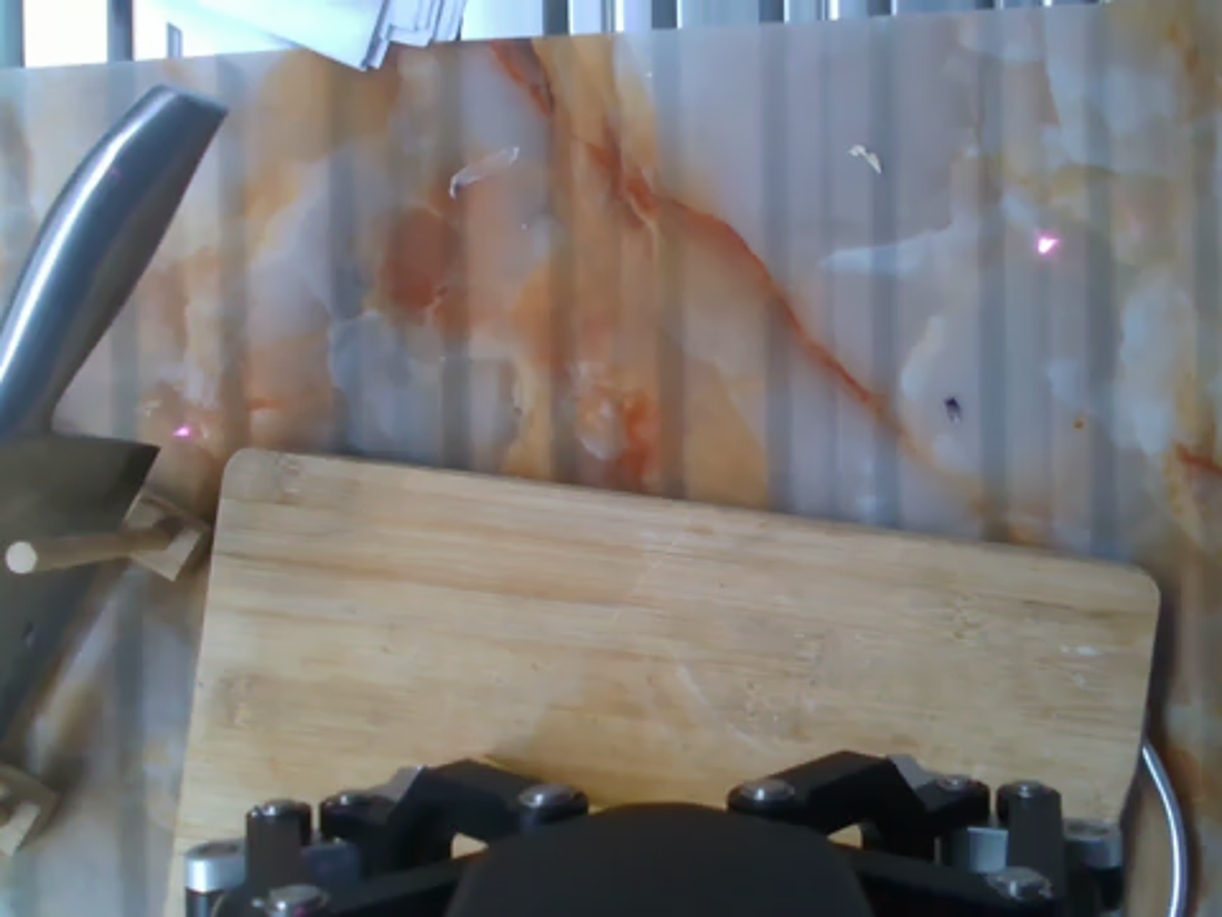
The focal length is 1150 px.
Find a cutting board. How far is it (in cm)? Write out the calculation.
Location: (640, 648)
Endpoints: (201, 648), (1135, 746)
Apparent size = sqrt((1135 - 201)^2 + (746 - 648)^2) = 939 px
Physical size ≈ 33.2 cm
Depth = focal length * physical size / apparent size = 1150 * 33.2 / 939 = 40.7 cm
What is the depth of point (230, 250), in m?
0.423
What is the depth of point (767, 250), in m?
0.426
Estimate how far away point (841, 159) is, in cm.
42.7
